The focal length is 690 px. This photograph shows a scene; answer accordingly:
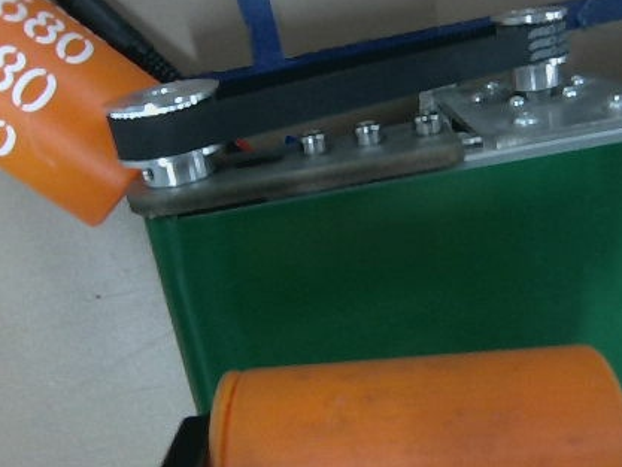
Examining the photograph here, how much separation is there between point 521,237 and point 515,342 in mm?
31

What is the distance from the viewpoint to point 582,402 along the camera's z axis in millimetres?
137

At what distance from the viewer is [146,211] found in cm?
16.6

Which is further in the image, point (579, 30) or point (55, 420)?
point (55, 420)

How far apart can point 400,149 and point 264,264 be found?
1.71 inches

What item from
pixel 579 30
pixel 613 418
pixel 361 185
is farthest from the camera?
pixel 579 30

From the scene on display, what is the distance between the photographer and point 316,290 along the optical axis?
17.5cm

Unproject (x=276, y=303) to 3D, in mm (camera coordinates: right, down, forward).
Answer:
(-8, 17, 176)

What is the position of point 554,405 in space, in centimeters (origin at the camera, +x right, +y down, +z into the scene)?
(4.8, 3.4, 13.7)

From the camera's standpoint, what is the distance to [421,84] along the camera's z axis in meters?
0.17

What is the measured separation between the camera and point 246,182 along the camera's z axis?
6.40 inches

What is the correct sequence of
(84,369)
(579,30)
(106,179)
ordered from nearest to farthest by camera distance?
(106,179) < (579,30) < (84,369)

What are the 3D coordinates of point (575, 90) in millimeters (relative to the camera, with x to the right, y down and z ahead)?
(74, -40, 187)

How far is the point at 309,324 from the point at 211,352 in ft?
0.09

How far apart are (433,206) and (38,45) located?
0.11 metres

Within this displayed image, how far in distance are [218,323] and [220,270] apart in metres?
0.01

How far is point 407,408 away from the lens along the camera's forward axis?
0.465ft

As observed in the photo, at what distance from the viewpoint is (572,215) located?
0.17 meters

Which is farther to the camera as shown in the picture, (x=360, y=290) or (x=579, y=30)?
(x=579, y=30)

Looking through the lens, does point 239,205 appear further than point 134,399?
No

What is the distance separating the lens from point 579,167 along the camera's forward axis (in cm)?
16.5

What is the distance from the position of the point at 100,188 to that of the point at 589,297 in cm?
13.4

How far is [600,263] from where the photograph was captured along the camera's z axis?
0.18 metres
